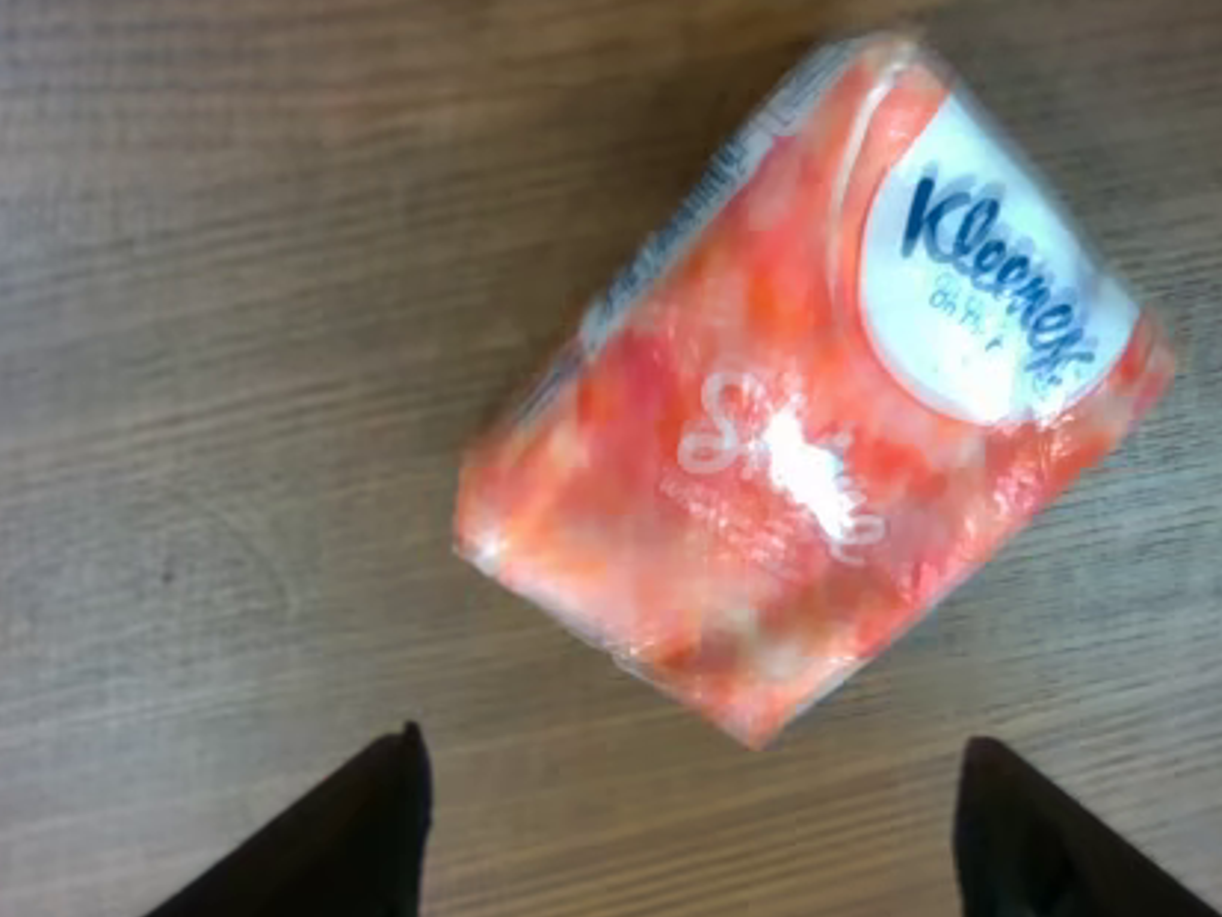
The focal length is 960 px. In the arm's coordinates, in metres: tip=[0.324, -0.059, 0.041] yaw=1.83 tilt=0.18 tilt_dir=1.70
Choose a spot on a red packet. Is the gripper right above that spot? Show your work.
Red packet: pixel (862, 359)
Spot straight below the gripper: (656, 630)
Error right in the image ≈ 0.022 m
Error up in the image ≈ 0.036 m
Image right, in the arm's axes = (cos(yaw), sin(yaw)) = (cos(1.83), sin(1.83)) = (-0.256, 0.967)
Image up, in the arm's axes = (-sin(yaw), cos(yaw)) = (-0.967, -0.256)
Move = error right × image right + error up × image up = 0.022 × (-0.256, 0.967) + 0.036 × (-0.967, -0.256) = (-0.040, 0.012) m
Target = tip + move = (0.324, -0.059) + (-0.040, 0.012) = (0.284, -0.047) m
Length of the move = √((-0.040)² + 0.012²) = 0.042 m
Lined up (within 0.02 m)? 0.042 ≥ 0.02, so no
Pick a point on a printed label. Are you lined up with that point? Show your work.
Printed label: pixel (992, 312)
Spot straight below the gripper: (656, 630)
Error right in the image ≈ 0.036 m
Error up in the image ≈ 0.040 m
Image right, in the arm's axes = (cos(yaw), sin(yaw)) = (cos(1.83), sin(1.83)) = (-0.256, 0.967)
Image up, in the arm's axes = (-sin(yaw), cos(yaw)) = (-0.967, -0.256)
Move = error right × image right + error up × image up = 0.036 × (-0.256, 0.967) + 0.040 × (-0.967, -0.256) = (-0.048, 0.025) m
Target = tip + move = (0.324, -0.059) + (-0.048, 0.025) = (0.276, -0.034) m
Length of the move = √((-0.048)² + 0.025²) = 0.054 m
Lined up (within 0.02 m)? 0.054 ≥ 0.02, so no
